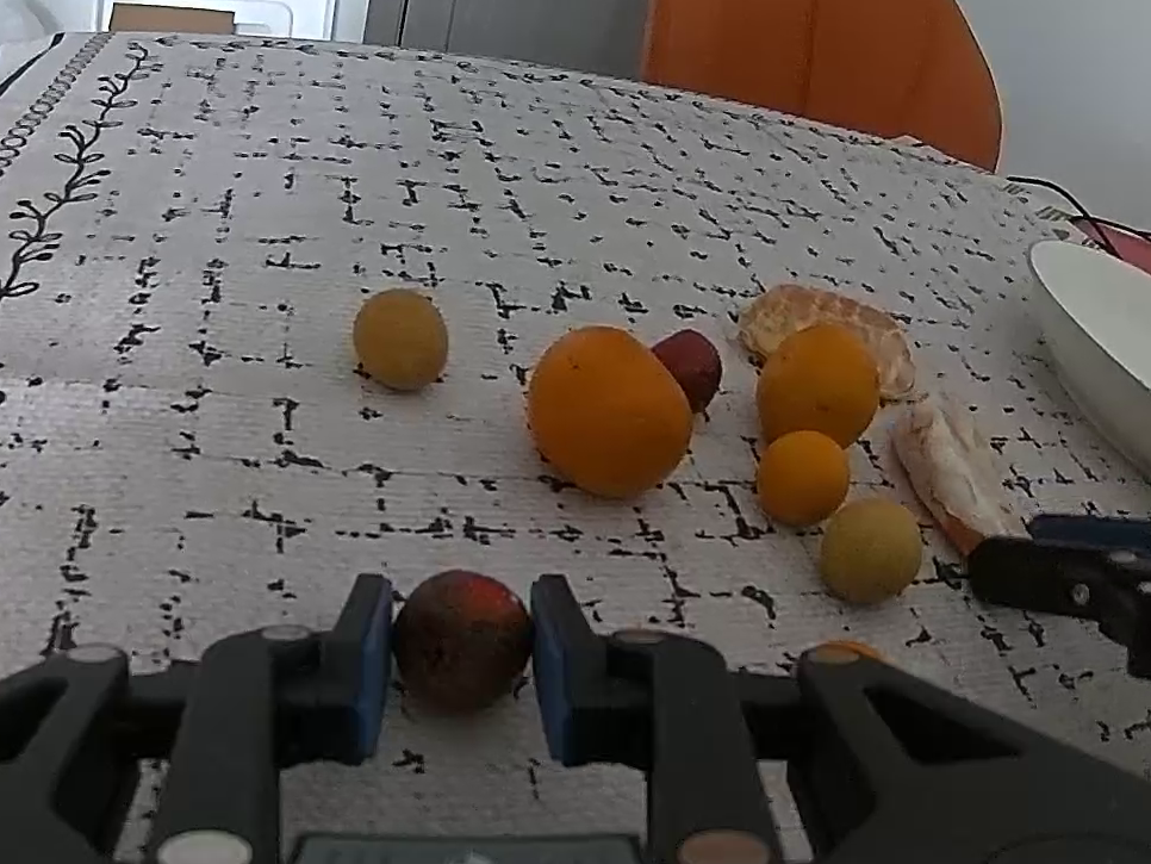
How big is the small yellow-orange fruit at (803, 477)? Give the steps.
Physical size ≈ 2.5 cm
Edges: (803, 430), (803, 526)
Apparent size = 526 - 430 = 96 px
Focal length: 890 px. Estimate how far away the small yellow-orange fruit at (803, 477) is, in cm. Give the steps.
Distance = focal length * physical size / apparent size = 890 * 2.5 / 96 = 23.2 cm
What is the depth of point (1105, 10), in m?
0.921
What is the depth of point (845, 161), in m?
0.501
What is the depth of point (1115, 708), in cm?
18.1
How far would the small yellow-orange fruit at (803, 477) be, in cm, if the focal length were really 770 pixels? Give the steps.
Distance = focal length * physical size / apparent size = 770 * 2.5 / 96 = 20.1 cm
